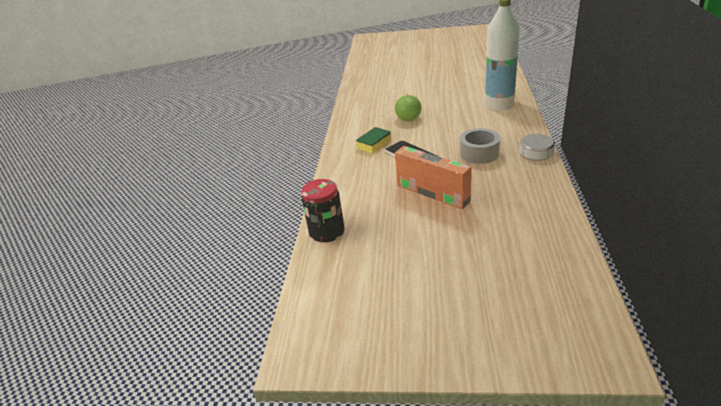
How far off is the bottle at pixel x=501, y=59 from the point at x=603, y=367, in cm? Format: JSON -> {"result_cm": 93.2}
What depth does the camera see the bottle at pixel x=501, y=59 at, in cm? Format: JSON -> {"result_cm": 147.5}
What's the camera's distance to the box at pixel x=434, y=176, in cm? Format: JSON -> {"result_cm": 119.4}
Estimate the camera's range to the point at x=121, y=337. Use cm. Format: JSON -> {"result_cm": 181.2}
